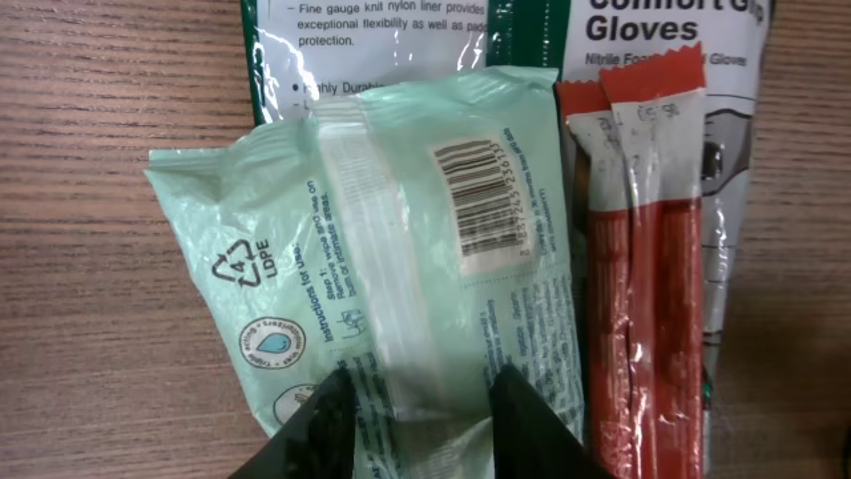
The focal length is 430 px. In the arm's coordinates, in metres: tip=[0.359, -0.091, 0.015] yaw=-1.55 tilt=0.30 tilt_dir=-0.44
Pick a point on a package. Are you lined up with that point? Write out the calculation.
Package: at (341, 47)
Where the gripper would land: (422, 393)
Offset right in the image ≈ -0.017 m
Offset up in the image ≈ 0.074 m
Image right, in the arm's axes = (cos(yaw), sin(yaw)) = (cos(-1.55), sin(-1.55)) = (0.021, -1.000)
Image up, in the arm's axes = (-sin(yaw), cos(yaw)) = (1.000, 0.021)
Move = offset right · image right + offset up · image up = -0.017 · (0.021, -1.000) + 0.074 · (1.000, 0.021) = (0.074, 0.019) m
Goal = tip + move = (0.359, -0.091) + (0.074, 0.019) = (0.433, -0.072) m
Length of the move = √(0.074² + 0.019²) = 0.076 m
Lined up (within 0.02 m)? 0.076 ≥ 0.02, so no
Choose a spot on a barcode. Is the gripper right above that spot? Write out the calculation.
Barcode: at (474, 161)
Where the gripper would land: (422, 393)
Offset right in the image ≈ 0.010 m
Offset up in the image ≈ 0.050 m
Image right, in the arm's axes = (cos(yaw), sin(yaw)) = (cos(-1.55), sin(-1.55)) = (0.021, -1.000)
Image up, in the arm's axes = (-sin(yaw), cos(yaw)) = (1.000, 0.021)
Move = offset right · image right + offset up · image up = 0.010 · (0.021, -1.000) + 0.050 · (1.000, 0.021) = (0.050, -0.009) m
Goal = tip + move = (0.359, -0.091) + (0.050, -0.009) = (0.409, -0.100) m
Length of the move = √(0.050² + (-0.009)²) = 0.051 m
Lined up (within 0.02 m)? 0.051 ≥ 0.02, so no
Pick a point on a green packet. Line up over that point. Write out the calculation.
Green packet: at (370, 228)
Where the gripper would land: (422, 393)
Offset right in the image ≈ -0.011 m
Offset up in the image ≈ 0.037 m
Image right, in the arm's axes = (cos(yaw), sin(yaw)) = (cos(-1.55), sin(-1.55)) = (0.021, -1.000)
Image up, in the arm's axes = (-sin(yaw), cos(yaw)) = (1.000, 0.021)
Move = offset right · image right + offset up · image up = -0.011 · (0.021, -1.000) + 0.037 · (1.000, 0.021) = (0.037, 0.012) m
Goal = tip + move = (0.359, -0.091) + (0.037, 0.012) = (0.396, -0.079) m
Length of the move = √(0.037² + 0.012²) = 0.039 m
Lined up before moving (within 0.02 m)? 0.039 ≥ 0.02, so no
